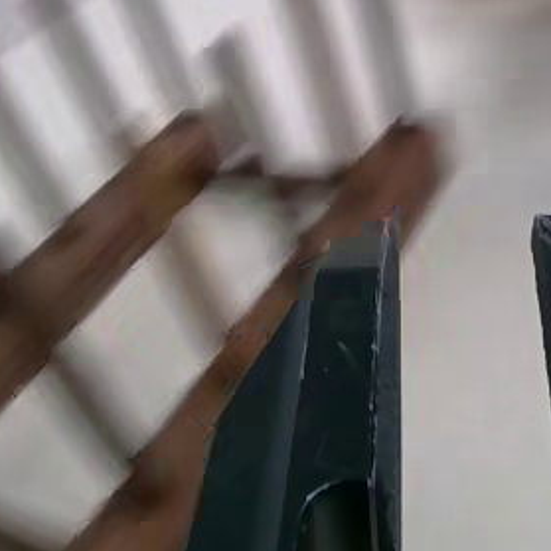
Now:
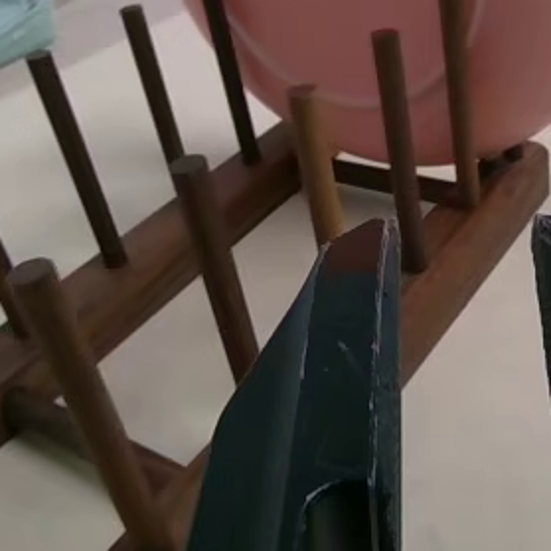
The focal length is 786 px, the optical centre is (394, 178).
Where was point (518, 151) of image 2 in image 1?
[418, 123]
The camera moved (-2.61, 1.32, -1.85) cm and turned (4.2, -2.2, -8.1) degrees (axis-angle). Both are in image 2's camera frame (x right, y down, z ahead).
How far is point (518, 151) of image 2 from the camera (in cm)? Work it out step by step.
In image 1: (418, 123)
Lens distortion: small
With the camera's turn undone = (418, 123) rotated by (-4.2, 2.2, 8.1) degrees = (452, 187)
Parallax in x = 452 − 518 = -66 px
Pixels from centre = 452 − 394 = 58 px
Depth = (focal length × move right − pixels from centre × move ahead) ÷ parallax = (786 × (-2.61) − 58 × (-1.85)) ÷ (-66) = (-2051.46 − (-107.3)) ÷ (-66) = -1944.16 ÷ (-66) = 29.5 cm
